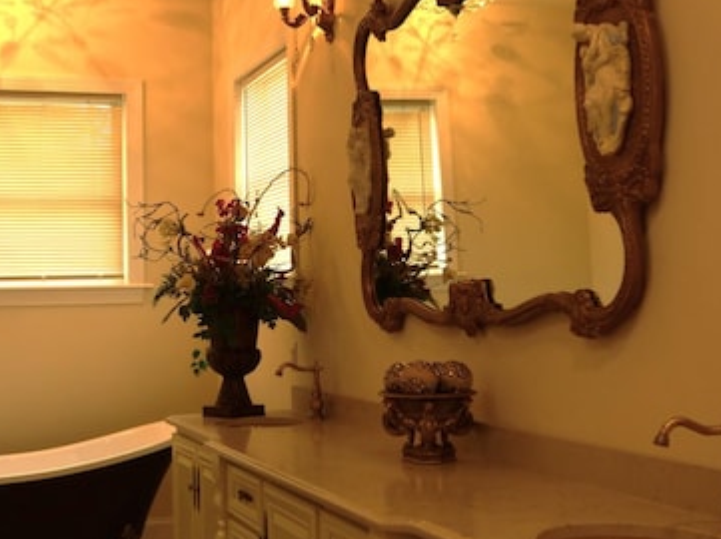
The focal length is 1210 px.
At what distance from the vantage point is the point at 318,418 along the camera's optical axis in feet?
14.6

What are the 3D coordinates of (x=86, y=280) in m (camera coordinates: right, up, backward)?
(-1.38, -0.06, -6.06)

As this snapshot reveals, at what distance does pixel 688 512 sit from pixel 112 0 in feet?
14.9

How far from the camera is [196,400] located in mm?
6198

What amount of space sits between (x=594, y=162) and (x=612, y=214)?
0.44 ft

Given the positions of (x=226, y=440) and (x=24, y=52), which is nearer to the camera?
(x=226, y=440)

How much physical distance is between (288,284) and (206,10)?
2.10 m

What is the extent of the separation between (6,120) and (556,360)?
12.5 feet

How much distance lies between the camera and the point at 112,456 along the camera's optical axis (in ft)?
17.4

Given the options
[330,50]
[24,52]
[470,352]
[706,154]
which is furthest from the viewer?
[24,52]

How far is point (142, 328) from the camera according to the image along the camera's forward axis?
611 cm

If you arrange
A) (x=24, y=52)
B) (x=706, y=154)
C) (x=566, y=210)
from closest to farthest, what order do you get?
(x=706, y=154), (x=566, y=210), (x=24, y=52)

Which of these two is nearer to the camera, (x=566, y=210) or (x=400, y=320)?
(x=566, y=210)

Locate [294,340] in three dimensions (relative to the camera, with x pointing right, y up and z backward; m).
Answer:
(-0.27, -0.29, -4.95)

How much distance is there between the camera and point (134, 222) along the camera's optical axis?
614 cm

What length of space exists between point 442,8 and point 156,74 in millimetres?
3027

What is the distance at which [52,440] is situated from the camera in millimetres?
5928

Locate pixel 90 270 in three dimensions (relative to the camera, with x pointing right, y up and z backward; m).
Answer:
(-1.36, 0.00, -6.08)

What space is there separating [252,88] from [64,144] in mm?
1105

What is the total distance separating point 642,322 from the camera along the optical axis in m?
2.64

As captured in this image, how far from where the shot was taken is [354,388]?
14.1 ft

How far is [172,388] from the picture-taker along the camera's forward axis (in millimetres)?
6162

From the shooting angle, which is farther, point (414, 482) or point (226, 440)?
point (226, 440)
